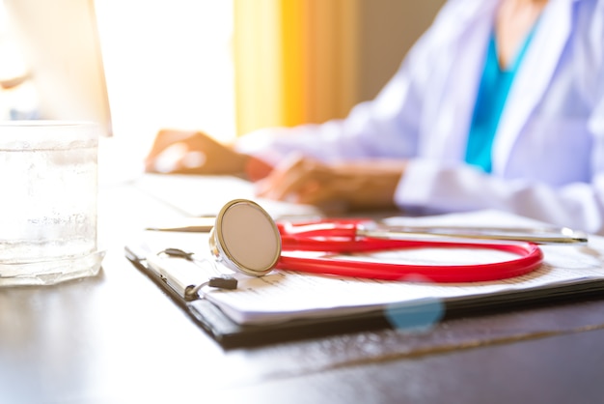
Side to side, the width of the stethoscope chest piece at (245, 239) is about 48mm.
